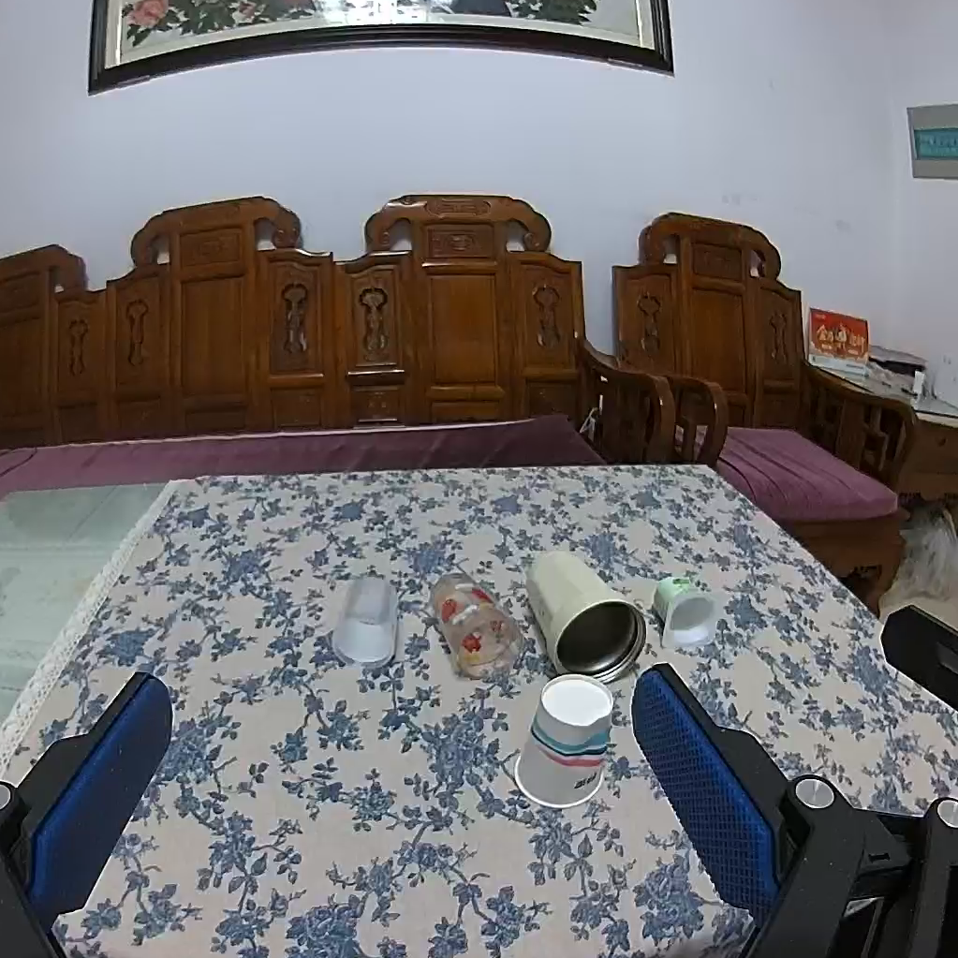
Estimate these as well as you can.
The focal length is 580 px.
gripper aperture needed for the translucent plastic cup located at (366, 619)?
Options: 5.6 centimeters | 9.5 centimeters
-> 5.6 centimeters
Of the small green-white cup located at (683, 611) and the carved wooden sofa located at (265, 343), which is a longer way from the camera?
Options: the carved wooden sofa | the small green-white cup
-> the carved wooden sofa
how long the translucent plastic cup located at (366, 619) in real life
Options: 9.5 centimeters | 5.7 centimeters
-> 9.5 centimeters
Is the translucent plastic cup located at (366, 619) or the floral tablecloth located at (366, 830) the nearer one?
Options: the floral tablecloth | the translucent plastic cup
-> the floral tablecloth
